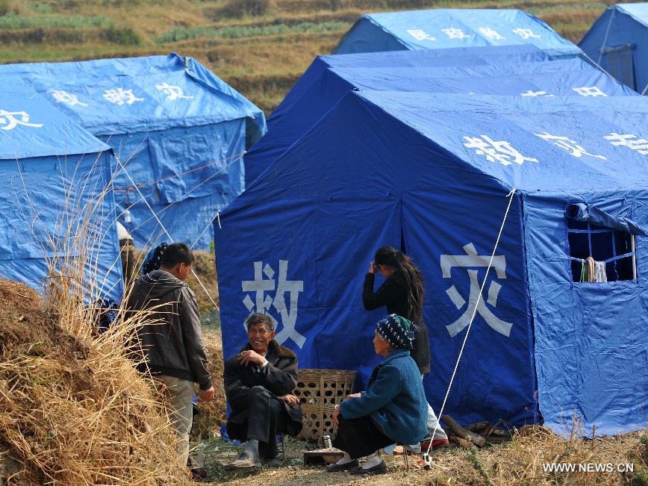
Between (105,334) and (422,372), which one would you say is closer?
(105,334)

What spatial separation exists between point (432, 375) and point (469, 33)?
20860 mm

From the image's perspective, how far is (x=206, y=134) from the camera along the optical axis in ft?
87.2

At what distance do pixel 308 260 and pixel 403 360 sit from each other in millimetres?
3461

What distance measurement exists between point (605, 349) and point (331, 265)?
7.31ft

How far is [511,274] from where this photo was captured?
11212mm

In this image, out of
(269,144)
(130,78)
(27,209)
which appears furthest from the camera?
(130,78)

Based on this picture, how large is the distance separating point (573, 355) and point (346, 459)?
1.72m

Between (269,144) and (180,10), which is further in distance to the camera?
(180,10)

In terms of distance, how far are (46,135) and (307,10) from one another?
49.6 meters

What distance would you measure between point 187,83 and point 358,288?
15.2m

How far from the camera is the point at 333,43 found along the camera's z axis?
180 feet

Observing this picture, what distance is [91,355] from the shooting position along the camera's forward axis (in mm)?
9014

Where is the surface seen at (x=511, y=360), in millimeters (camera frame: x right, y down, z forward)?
(1146, 720, 11306)

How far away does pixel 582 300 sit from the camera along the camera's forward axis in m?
11.6

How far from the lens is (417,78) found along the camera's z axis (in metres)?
19.0

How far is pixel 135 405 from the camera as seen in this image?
9233 millimetres

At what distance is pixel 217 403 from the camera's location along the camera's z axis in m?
14.7

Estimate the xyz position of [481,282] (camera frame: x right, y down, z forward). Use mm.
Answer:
(975, 245, 11493)

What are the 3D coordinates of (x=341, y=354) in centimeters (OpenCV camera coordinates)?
(12, 78, 1296)

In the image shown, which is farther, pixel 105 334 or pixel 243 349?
pixel 243 349

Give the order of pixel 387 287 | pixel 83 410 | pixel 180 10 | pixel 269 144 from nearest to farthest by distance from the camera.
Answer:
1. pixel 83 410
2. pixel 387 287
3. pixel 269 144
4. pixel 180 10

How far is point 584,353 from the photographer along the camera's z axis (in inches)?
455
